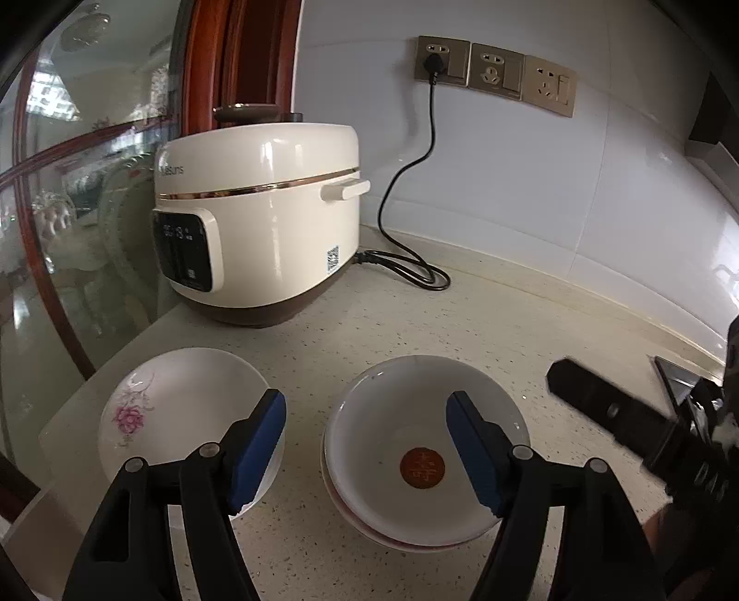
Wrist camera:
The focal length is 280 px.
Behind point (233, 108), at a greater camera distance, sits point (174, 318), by 3.6 inches.
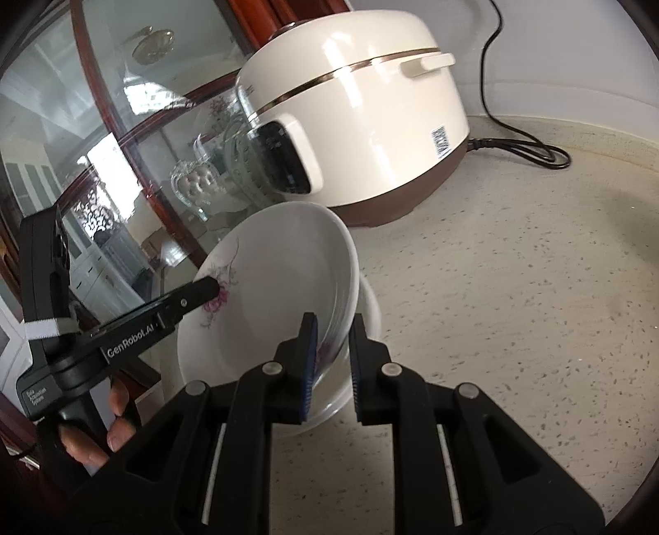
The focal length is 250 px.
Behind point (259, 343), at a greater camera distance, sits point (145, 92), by 5.4 inches.
